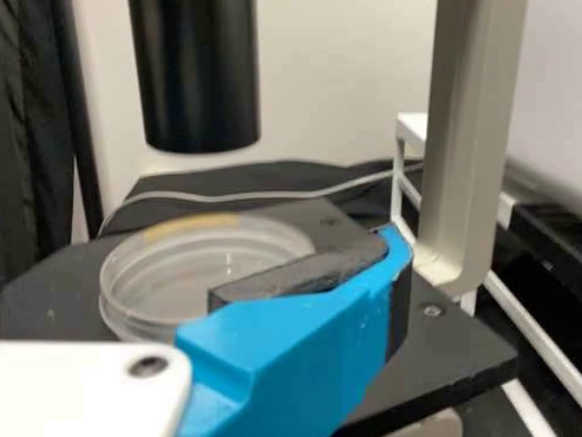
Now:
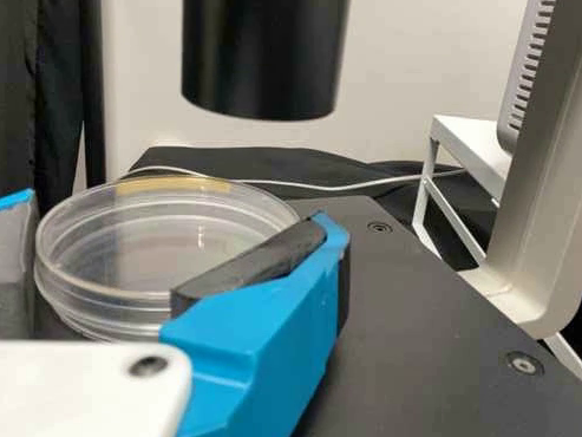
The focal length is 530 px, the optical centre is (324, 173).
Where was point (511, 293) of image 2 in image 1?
[437, 262]
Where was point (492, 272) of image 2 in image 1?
[423, 247]
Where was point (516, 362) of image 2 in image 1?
[426, 310]
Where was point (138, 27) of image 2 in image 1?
[116, 67]
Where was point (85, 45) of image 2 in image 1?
[69, 89]
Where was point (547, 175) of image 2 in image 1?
[448, 165]
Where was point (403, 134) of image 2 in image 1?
[375, 135]
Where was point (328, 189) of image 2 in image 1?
[309, 195]
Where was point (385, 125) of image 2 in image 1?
[358, 129]
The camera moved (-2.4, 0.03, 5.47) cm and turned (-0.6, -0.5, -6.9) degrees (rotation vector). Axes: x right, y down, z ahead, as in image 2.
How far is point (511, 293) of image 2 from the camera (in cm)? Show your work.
Match in image 1: (437, 262)
Lens distortion: small
Without the rotation = (437, 262) rotated by (0.6, 0.5, 6.9) degrees = (430, 270)
Shift in x = 430 - 511 = -81 px
Pixels from centre = 430 - 324 = 106 px
Depth = (focal length * move right - pixels from centre * move ahead) / shift = (530 * (-2.4) - 106 * 5.47) / (-81) = (-1272 - 579.82) / (-81) = -1851.82 / (-81) = 22.9 cm
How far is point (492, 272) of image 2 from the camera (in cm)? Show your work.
Match in image 1: (423, 247)
Lens distortion: small
Without the rotation = (423, 247) rotated by (0.6, 0.5, 6.9) degrees = (418, 253)
Shift in x = 418 - 492 = -74 px
Pixels from centre = 418 - 324 = 94 px
Depth = (focal length * move right - pixels from centre * move ahead) / shift = (530 * (-2.4) - 94 * 5.47) / (-74) = (-1272 - 514.18) / (-74) = -1786.18 / (-74) = 24.1 cm
